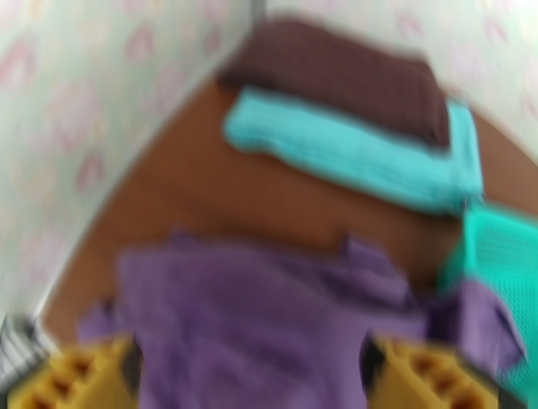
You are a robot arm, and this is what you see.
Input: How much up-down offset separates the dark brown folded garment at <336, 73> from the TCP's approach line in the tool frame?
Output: 96 millimeters up.
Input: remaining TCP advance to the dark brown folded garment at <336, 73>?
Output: 338 millimeters.
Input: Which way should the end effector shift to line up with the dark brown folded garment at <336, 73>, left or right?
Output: Right.
